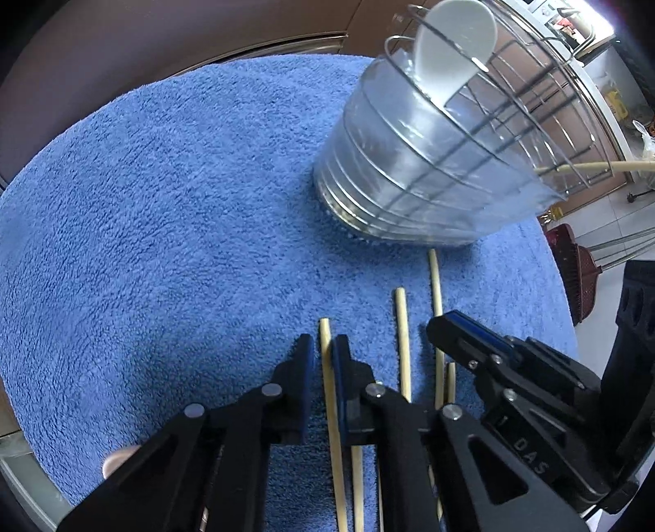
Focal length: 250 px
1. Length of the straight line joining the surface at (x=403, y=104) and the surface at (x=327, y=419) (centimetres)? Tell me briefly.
approx 14.0 cm
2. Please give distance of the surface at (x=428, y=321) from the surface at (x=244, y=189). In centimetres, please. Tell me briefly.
Best guess: 13.4 cm.
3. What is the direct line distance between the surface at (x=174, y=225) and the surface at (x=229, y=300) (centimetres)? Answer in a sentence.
I get 5.0 cm.
